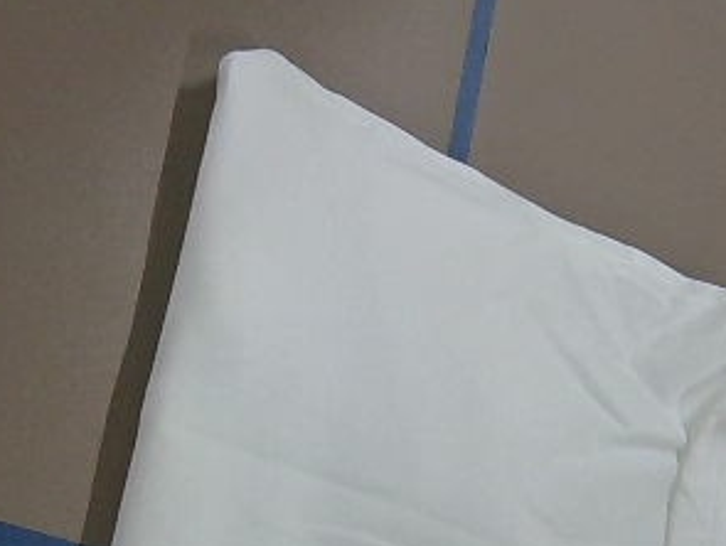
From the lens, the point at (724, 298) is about 21 inches away.
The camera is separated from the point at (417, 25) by 18 inches.
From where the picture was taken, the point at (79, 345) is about 14 inches away.
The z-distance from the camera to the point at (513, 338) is 18 inches.
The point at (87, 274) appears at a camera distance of 14 inches.
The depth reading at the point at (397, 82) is 18 inches.
